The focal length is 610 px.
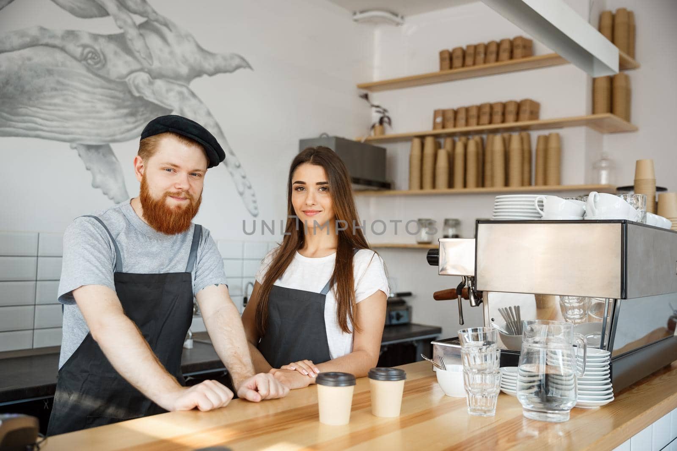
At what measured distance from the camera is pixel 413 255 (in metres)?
4.79

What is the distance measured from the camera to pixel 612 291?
1.47 meters

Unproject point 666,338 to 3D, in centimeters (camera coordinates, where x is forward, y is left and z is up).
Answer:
(216, -116, -40)

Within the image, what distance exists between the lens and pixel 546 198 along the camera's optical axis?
1.64 metres

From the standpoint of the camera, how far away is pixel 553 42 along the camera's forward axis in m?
2.09

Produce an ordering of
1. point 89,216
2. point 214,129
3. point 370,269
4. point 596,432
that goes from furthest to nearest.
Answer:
point 214,129, point 370,269, point 89,216, point 596,432

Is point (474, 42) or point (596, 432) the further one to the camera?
point (474, 42)

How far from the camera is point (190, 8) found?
11.8 feet

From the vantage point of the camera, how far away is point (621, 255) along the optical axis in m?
1.46

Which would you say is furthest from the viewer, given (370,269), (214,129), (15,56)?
(214,129)

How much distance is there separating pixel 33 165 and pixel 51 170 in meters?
0.09

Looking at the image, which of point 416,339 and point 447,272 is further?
point 416,339

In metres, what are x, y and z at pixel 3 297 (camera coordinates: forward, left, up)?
(2.76, 1.52, -0.33)

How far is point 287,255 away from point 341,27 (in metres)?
3.03

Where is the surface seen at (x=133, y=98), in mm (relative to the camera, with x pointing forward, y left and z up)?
(3277, 1102, 685)

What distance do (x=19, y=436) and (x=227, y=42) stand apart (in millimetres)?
3327

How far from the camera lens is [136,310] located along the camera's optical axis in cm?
177

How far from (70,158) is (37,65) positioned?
456 millimetres

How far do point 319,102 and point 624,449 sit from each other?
357cm

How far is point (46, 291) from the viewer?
291 cm

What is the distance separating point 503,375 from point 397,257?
3.26 m

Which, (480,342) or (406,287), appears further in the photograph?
(406,287)

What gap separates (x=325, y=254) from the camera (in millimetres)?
2201
